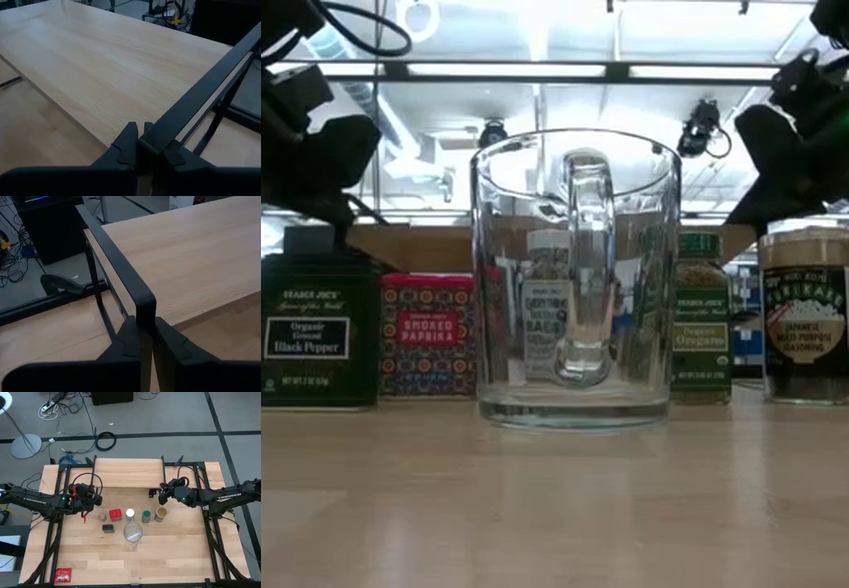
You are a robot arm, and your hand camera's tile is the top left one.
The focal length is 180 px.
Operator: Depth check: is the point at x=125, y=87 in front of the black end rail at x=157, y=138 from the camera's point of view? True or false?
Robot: False
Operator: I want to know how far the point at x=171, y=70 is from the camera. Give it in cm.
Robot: Roughly 18.2 cm.
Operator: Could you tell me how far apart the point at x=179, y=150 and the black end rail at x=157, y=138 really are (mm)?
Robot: It's about 11 mm.
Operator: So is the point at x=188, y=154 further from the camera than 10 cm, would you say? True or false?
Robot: False
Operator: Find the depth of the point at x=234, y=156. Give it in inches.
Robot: 10.7 in.
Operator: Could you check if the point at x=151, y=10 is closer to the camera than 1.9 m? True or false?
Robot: False
